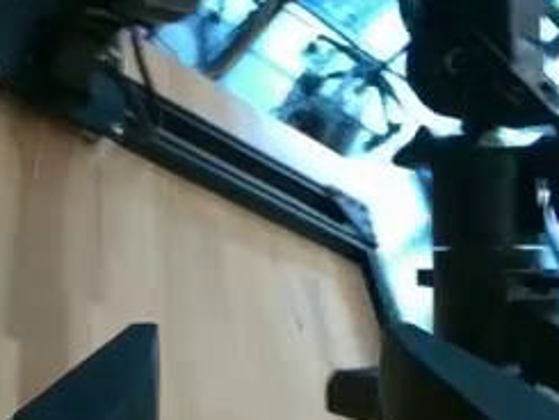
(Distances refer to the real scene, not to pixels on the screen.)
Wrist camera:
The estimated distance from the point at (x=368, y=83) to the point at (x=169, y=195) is 119.9 inches.
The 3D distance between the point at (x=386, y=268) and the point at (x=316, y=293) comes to 4.7 inches.
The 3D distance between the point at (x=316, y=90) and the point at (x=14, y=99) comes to 108.3 inches.
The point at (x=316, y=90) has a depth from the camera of 127.9 inches.
